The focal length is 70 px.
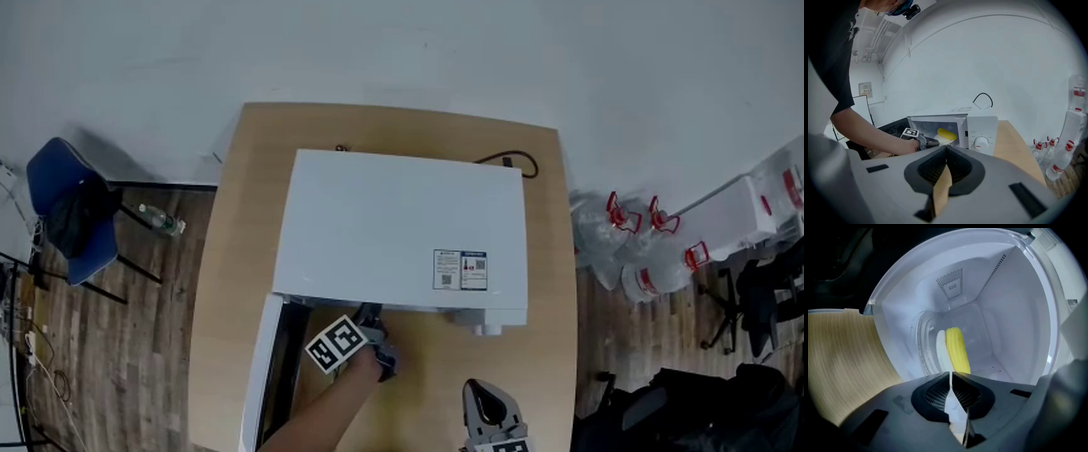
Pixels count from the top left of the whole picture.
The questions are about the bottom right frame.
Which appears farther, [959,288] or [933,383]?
[959,288]

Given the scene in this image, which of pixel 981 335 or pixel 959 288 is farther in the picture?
pixel 981 335

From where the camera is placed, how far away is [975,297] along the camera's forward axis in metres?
0.216

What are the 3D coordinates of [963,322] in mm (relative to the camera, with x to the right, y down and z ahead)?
(65, -73, 278)

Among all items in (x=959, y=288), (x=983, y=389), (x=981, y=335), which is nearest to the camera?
(x=983, y=389)

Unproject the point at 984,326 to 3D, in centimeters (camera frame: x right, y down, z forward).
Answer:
(15.7, -5.5, 27.2)

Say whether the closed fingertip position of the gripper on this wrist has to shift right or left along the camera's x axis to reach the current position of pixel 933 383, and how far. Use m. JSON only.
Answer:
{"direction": "left", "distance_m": 0.026}

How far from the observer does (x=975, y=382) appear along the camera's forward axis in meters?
0.065

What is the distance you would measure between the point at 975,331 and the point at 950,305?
155mm

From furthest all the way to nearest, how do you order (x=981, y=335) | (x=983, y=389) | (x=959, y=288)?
(x=981, y=335), (x=959, y=288), (x=983, y=389)

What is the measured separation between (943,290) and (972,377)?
187 mm

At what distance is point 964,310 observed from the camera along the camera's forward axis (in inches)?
10.35

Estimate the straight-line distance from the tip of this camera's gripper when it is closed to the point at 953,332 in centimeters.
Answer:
8.7

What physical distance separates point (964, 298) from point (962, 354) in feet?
0.678

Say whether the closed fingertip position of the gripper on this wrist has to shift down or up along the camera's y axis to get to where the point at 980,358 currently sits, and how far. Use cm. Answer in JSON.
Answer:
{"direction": "down", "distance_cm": 4.3}

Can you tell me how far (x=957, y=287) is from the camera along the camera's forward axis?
14.6cm

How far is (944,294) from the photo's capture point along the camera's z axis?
162mm

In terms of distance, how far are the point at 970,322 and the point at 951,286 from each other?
6.81 inches

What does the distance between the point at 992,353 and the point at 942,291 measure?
0.335 m

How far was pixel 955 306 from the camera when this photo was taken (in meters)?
0.255

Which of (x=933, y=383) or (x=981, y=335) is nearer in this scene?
(x=933, y=383)

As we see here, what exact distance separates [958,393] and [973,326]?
0.846 feet

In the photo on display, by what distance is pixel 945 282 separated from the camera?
0.113 m

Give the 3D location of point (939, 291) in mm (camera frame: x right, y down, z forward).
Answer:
(-23, -115, 136)

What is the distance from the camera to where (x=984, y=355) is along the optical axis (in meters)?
0.308

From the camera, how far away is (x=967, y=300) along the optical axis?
9.43 inches

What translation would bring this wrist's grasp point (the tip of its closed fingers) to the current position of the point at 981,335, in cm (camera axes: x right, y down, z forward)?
(14.1, -7.2, 17.5)
